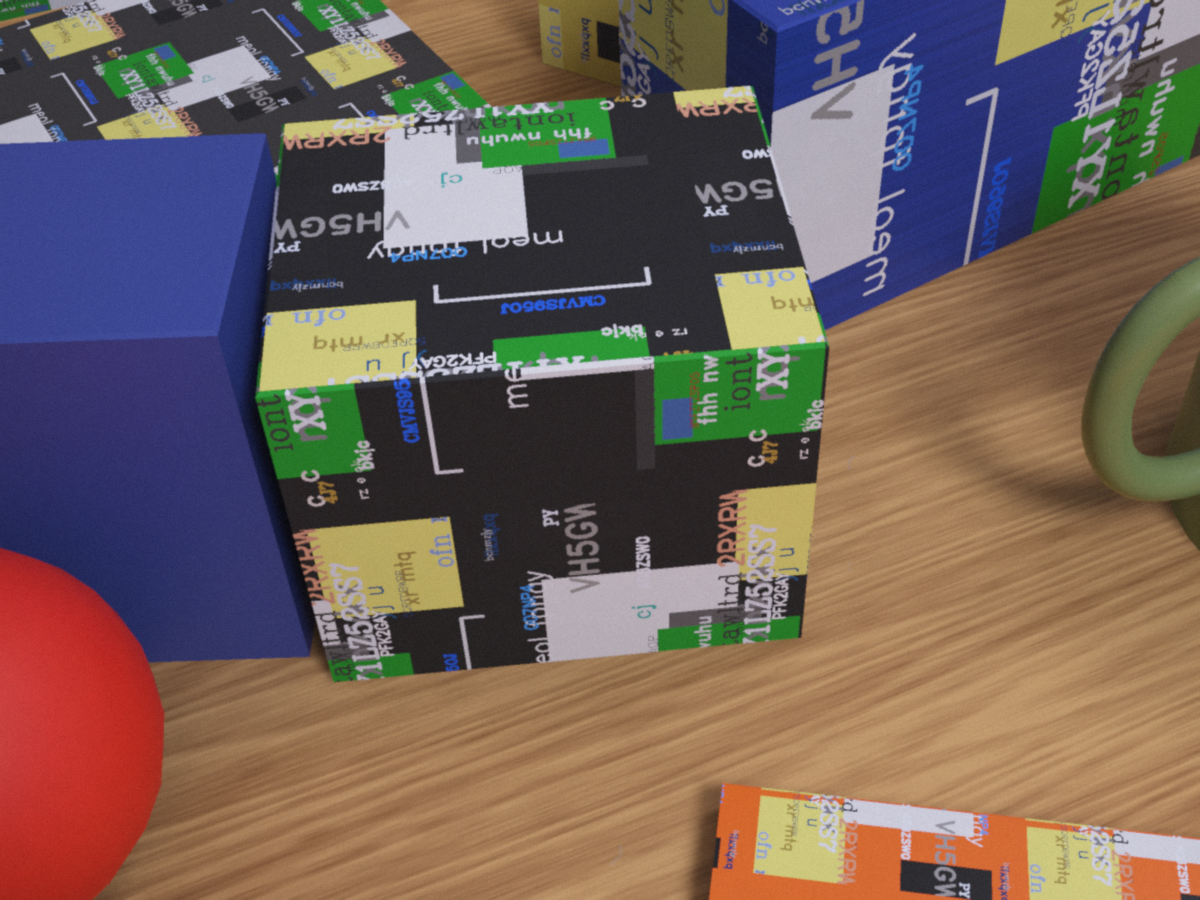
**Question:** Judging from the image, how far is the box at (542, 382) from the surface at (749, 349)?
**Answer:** 3.8cm

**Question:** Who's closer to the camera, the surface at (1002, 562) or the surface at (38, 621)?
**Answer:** the surface at (38, 621)

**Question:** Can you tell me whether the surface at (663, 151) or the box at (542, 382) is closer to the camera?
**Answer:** the box at (542, 382)

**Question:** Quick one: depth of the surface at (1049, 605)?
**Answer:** 34.2cm

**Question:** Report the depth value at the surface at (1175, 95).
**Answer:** 43.0cm

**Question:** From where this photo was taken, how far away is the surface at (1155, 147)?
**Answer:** 44.1cm

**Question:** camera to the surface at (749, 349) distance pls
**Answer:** 27.4cm

